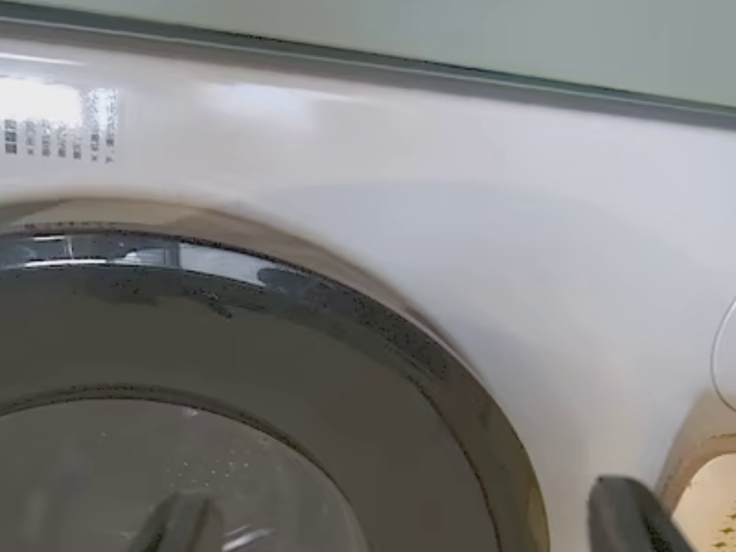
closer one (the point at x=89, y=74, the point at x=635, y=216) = point at x=89, y=74
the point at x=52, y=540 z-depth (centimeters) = 50
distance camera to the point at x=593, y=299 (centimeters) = 50
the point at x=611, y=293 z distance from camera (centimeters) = 50
